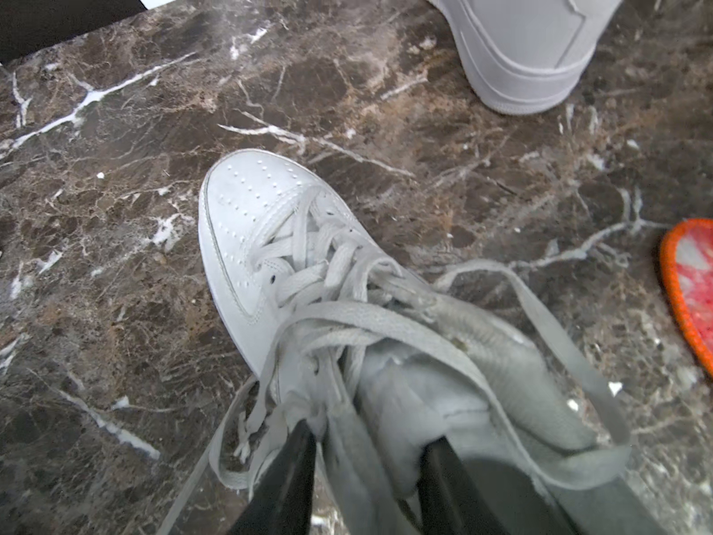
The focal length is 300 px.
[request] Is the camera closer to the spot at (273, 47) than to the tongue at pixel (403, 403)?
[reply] no
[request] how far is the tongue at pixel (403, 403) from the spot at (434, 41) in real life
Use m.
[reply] 0.290 meters
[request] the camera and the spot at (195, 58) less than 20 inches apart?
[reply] yes
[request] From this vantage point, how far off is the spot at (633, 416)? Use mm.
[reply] 170 millimeters
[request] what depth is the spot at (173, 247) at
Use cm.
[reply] 22.7 centimeters
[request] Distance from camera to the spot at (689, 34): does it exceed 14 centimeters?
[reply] yes
